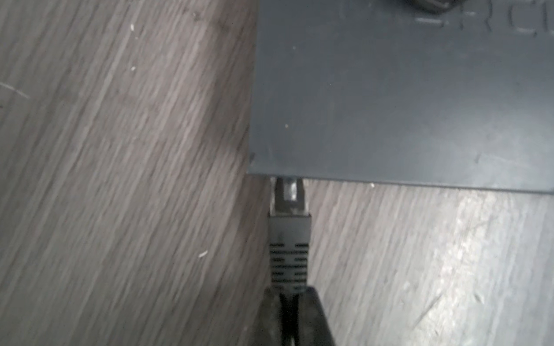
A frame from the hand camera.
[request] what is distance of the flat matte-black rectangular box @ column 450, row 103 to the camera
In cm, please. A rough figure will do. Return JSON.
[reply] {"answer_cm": 9}
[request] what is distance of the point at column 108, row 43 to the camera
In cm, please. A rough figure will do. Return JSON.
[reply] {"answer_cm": 11}
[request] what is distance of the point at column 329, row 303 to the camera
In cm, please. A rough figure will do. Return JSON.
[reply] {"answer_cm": 11}
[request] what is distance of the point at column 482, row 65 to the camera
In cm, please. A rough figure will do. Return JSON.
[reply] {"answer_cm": 9}
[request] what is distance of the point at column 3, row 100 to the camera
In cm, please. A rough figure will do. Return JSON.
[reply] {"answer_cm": 11}
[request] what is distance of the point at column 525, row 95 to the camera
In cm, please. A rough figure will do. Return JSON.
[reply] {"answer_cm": 9}
